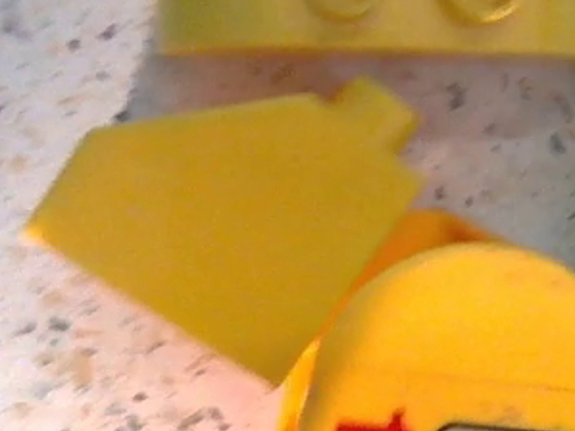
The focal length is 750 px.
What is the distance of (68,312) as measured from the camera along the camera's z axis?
112 mm

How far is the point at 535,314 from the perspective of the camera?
0.264 ft

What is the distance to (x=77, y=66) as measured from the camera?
108 mm

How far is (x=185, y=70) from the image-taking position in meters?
0.108

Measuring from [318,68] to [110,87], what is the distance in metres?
0.029

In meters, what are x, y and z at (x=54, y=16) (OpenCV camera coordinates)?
(-0.031, -0.026, 0.107)

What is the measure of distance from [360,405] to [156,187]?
3.2 centimetres

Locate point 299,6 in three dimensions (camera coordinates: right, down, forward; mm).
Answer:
(2, -24, 88)

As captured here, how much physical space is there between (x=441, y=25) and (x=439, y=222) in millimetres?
29

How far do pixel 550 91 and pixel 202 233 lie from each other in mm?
60

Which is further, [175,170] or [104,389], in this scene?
[104,389]

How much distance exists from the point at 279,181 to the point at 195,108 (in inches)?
1.34

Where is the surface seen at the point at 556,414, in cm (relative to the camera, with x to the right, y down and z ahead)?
(3.1, 2.3, 8.2)

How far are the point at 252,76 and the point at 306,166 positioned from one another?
33 millimetres

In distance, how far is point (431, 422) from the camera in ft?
0.269

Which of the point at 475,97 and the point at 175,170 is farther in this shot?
the point at 475,97

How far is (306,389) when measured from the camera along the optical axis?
0.084m

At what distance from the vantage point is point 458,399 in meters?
0.082

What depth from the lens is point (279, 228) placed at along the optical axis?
3.14 inches

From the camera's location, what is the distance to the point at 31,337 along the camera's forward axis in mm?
113

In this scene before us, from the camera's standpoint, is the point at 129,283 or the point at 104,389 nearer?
the point at 129,283
